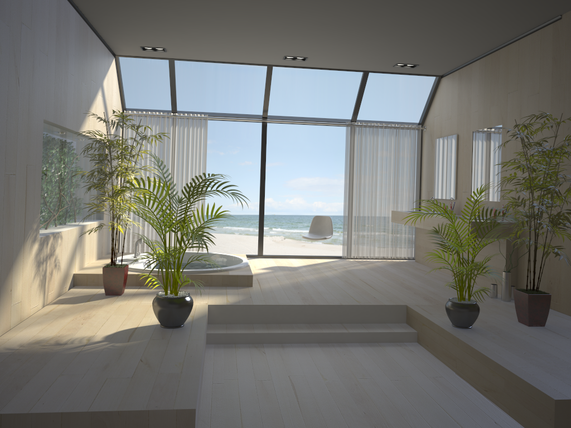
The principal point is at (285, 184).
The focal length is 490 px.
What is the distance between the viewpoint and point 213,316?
438 cm

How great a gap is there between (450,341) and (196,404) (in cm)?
214

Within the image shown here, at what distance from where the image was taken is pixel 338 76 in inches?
700

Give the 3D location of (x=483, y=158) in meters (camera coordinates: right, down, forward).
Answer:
(2.38, -0.31, 5.92)

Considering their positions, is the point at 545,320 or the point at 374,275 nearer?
the point at 545,320

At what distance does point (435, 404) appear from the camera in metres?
3.07

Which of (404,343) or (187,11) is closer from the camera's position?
(404,343)

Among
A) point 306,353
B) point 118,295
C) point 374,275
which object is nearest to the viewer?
point 306,353

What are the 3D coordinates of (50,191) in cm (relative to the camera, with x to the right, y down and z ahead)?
(-209, 7, 439)

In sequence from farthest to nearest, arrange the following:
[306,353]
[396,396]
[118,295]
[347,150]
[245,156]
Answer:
[245,156], [347,150], [118,295], [306,353], [396,396]

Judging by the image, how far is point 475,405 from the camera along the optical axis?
10.1 ft

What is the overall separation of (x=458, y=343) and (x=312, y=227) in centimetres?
380

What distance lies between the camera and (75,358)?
2944 mm

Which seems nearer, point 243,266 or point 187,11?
point 187,11

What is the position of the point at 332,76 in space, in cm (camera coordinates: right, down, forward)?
(168, -389, 1781)

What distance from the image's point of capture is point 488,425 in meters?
2.81

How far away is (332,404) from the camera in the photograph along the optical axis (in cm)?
303

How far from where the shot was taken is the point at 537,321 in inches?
157

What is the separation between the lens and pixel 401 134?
7.64m

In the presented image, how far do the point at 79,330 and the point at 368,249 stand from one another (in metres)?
4.91

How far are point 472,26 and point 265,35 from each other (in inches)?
86.1

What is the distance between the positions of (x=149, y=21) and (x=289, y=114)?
504 inches

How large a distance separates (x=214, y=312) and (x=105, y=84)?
3.33 meters
